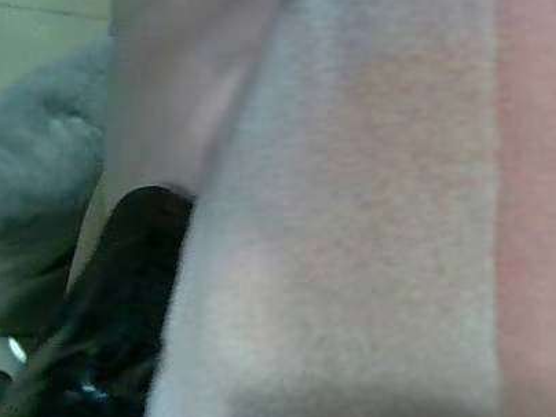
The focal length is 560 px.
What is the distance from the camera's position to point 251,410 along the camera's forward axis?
5.6 cm

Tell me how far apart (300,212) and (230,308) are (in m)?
0.01

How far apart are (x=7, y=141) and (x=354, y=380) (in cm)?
47.3

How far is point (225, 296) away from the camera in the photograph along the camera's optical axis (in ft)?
0.19

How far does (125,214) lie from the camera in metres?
0.08

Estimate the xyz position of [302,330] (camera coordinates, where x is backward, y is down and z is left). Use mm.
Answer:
(-56, 12, -2)

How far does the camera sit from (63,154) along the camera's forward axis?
1.593 ft

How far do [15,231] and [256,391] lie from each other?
0.46m

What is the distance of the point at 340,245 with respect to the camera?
55 mm

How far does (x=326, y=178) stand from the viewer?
0.06 m

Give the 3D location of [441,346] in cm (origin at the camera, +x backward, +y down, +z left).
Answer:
(-5.5, 1.3, -1.6)

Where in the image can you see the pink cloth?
(394, 186)

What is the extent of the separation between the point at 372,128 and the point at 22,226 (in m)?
0.47

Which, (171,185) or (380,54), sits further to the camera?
(171,185)

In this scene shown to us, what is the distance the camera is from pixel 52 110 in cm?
48.7

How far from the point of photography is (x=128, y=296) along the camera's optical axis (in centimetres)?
6.3

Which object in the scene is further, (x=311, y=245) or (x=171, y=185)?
(x=171, y=185)

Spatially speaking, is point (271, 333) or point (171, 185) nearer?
point (271, 333)
